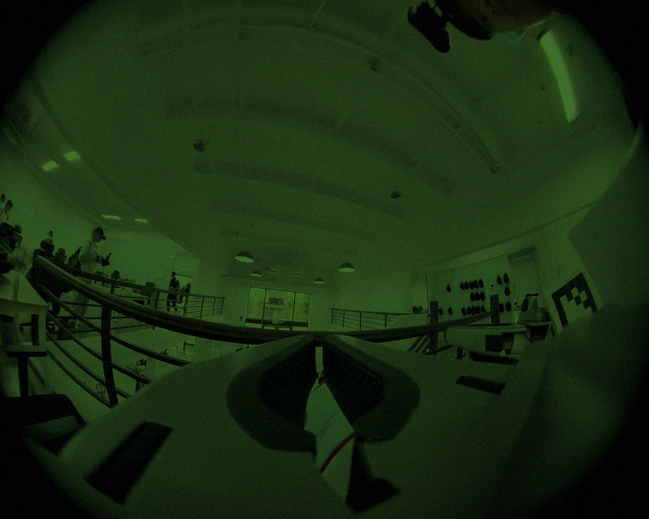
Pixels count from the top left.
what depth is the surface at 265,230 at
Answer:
4.51 m
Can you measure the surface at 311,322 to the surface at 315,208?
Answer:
4.87 m
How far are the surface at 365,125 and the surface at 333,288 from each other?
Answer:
6.04 m
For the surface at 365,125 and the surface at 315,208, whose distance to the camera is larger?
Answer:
the surface at 315,208
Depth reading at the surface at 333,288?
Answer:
6.85 m
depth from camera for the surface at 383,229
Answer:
4.36 m
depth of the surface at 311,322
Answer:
6.43 m
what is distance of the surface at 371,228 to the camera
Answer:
4.38 m
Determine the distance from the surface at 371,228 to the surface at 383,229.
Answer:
0.35 m
